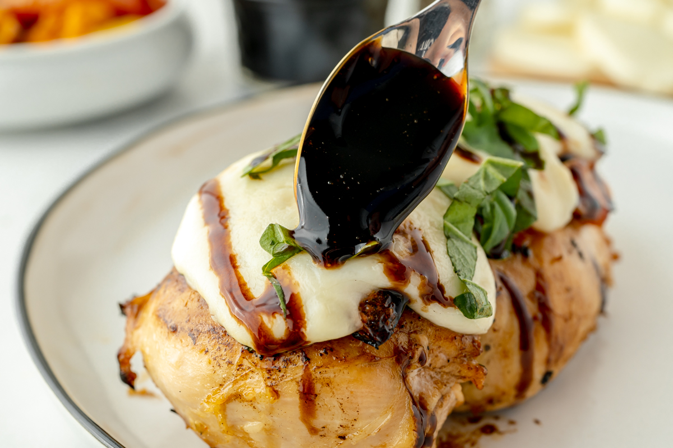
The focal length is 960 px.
Please work out how wide the sauce dripping from spoon at column 372, row 151 is. I need it in centimetres. Just the number. 3.3
Estimate the distance between the camera and the grilled chicken breast at column 540, row 312. I need it in centimetres. Just the number. 26.6
Camera-to-green herb garnish at column 492, row 224 range (centimetres)? Just the number. 25.5
